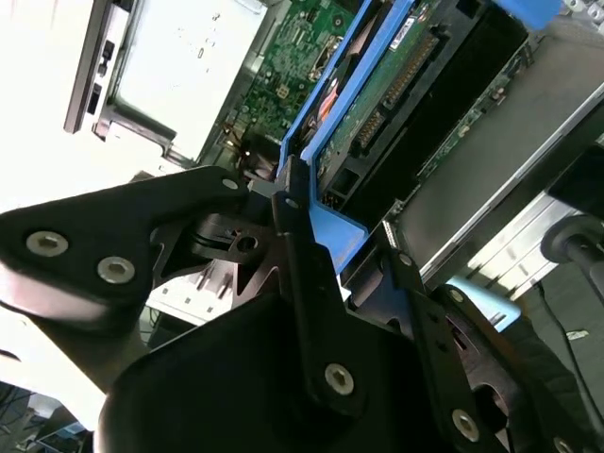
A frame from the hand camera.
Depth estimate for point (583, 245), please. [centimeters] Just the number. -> 50
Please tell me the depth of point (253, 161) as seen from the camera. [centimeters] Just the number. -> 36
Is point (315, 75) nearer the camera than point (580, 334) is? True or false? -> True
